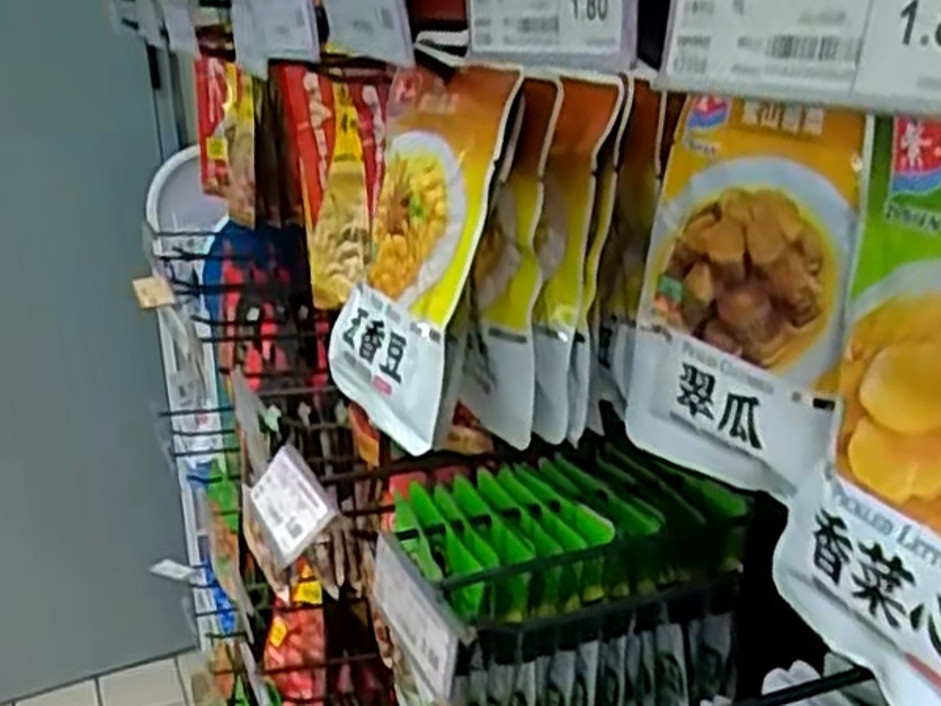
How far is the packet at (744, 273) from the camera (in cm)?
37.9
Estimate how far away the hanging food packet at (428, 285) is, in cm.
44.3
